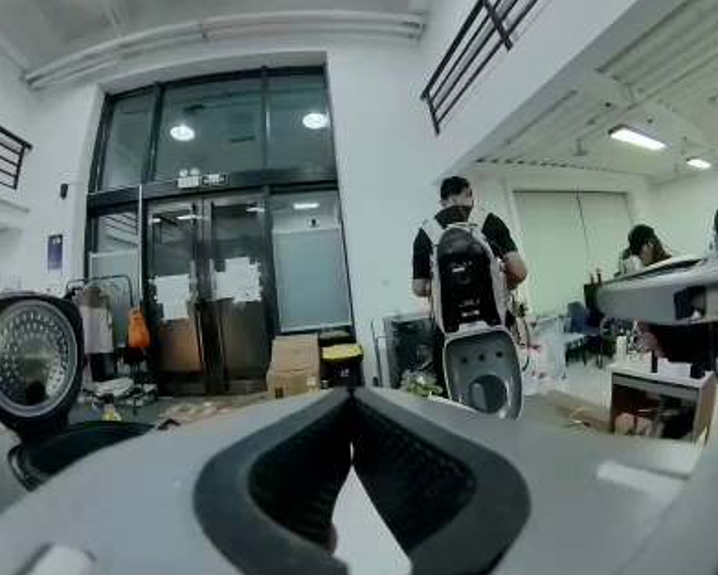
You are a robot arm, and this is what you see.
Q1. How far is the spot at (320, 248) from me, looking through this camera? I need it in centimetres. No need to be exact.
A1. The spot at (320, 248) sits about 331 cm away.

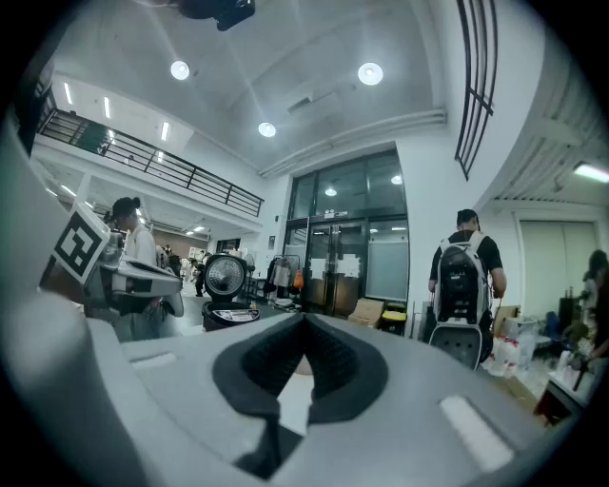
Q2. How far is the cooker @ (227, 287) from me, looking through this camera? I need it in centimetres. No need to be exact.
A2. The cooker @ (227, 287) sits about 79 cm away.

